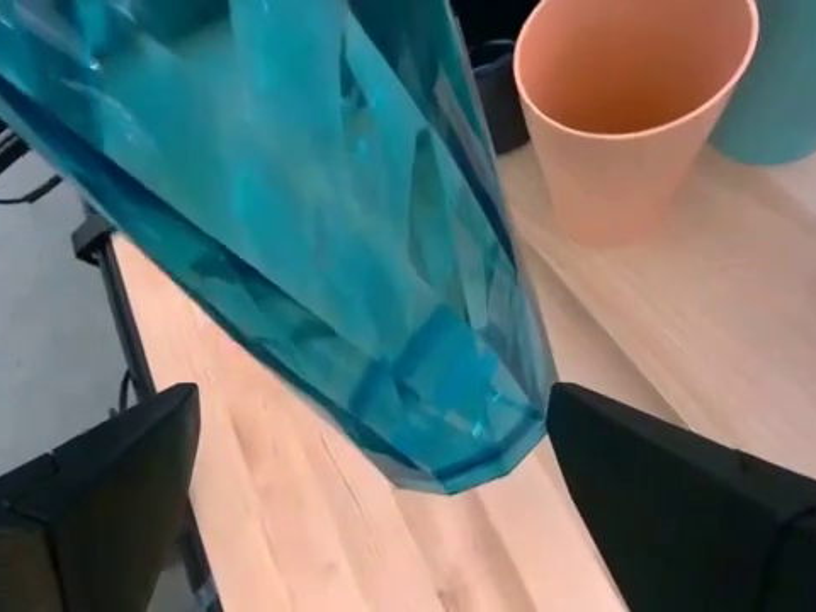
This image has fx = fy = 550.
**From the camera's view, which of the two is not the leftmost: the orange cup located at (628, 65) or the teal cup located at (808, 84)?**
the teal cup

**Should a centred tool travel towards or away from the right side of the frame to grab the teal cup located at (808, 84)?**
towards

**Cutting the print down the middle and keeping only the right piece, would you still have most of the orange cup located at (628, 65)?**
yes

